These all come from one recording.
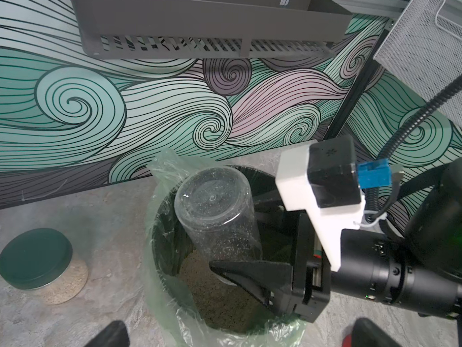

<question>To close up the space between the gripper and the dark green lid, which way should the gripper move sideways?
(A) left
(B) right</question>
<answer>A</answer>
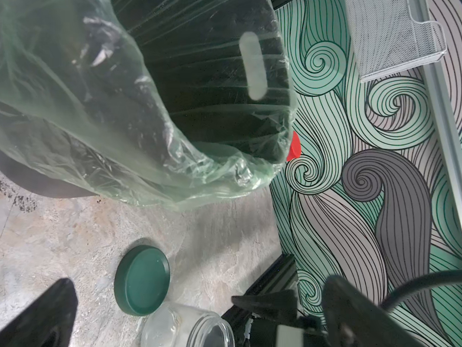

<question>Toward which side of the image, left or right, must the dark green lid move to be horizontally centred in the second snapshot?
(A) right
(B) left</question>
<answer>A</answer>
